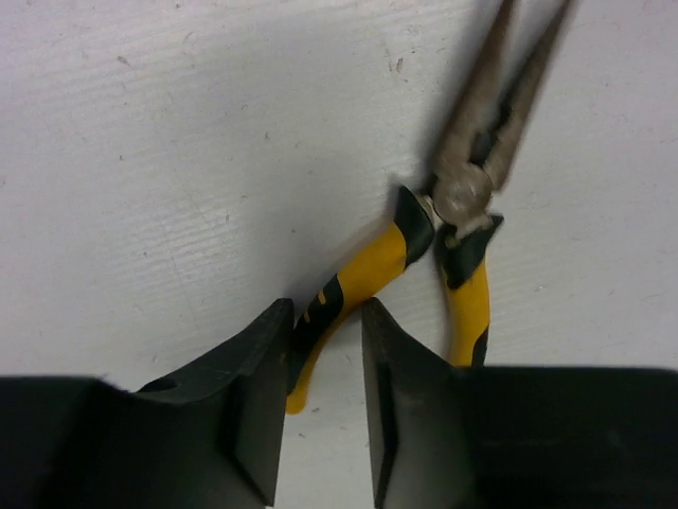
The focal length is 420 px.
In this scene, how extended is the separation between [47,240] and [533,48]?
15.8 centimetres

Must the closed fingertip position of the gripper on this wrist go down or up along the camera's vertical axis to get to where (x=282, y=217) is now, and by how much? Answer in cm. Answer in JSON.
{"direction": "up", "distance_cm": 3.0}

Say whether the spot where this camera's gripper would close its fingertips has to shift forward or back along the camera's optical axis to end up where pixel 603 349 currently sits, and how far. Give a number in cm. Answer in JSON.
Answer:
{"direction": "forward", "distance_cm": 1.9}

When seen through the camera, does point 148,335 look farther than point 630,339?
No

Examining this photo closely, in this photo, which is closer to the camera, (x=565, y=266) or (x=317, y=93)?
(x=317, y=93)

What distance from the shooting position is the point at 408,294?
14.8cm

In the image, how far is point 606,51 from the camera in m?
0.120

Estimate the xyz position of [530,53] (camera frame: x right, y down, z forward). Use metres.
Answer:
(0.054, -0.059, 0.117)

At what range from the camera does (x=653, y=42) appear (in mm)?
120

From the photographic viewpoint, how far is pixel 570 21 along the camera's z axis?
115 millimetres

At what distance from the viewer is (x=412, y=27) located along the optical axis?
0.113 metres

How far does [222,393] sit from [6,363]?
13.3 cm

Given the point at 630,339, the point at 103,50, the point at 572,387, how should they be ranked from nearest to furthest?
the point at 572,387 < the point at 103,50 < the point at 630,339

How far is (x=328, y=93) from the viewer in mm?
118

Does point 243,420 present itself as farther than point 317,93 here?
No

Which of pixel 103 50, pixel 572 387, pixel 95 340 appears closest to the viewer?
pixel 572 387

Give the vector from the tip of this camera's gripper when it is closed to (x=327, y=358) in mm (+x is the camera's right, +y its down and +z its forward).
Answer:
(1, 21, 9)

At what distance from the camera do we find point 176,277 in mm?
139

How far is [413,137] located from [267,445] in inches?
3.68

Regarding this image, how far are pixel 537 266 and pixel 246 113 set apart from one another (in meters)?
0.112

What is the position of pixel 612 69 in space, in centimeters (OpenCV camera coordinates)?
(8.1, -5.7, 12.2)

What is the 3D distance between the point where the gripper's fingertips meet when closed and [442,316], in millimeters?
44

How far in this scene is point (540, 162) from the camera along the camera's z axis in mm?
132

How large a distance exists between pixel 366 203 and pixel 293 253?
29 millimetres

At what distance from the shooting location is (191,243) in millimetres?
134

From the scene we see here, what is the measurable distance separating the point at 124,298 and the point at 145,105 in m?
0.065

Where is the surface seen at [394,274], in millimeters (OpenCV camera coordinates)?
(17, 4, 136)
